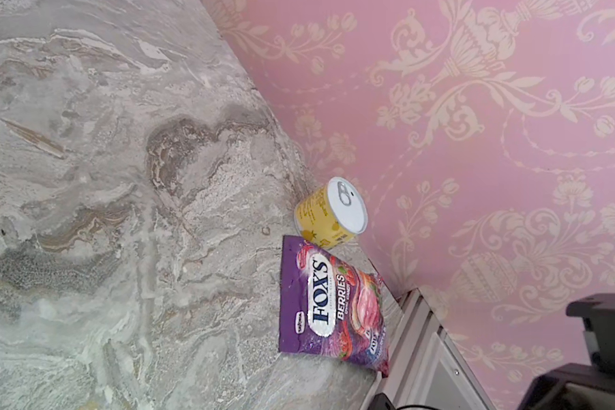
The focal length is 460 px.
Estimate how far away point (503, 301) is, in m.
0.706
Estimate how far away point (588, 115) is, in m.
0.568
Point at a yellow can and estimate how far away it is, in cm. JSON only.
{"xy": [330, 213], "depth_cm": 56.2}
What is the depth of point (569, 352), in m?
0.694
